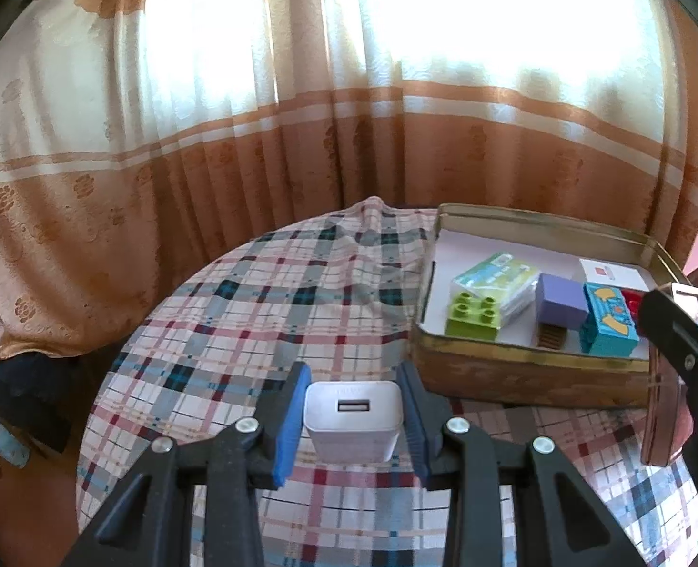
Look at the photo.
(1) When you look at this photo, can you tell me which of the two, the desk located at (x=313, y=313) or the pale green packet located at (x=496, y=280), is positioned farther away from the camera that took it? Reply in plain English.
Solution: Of the desk located at (x=313, y=313) and the pale green packet located at (x=496, y=280), the one with the larger depth is the desk.
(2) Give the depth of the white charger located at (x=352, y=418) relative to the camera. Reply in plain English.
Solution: The camera is separated from the white charger located at (x=352, y=418) by 3.7 in.
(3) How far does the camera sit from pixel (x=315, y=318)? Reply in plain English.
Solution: From where the picture was taken, pixel (x=315, y=318) is about 9.7 in away.
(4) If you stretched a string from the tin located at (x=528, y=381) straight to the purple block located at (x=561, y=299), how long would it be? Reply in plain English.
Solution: Going straight from the tin located at (x=528, y=381) to the purple block located at (x=561, y=299) covers 2.8 in.
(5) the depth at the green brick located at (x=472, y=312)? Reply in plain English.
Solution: Along the camera's viewing axis, the green brick located at (x=472, y=312) is 6.3 in out.
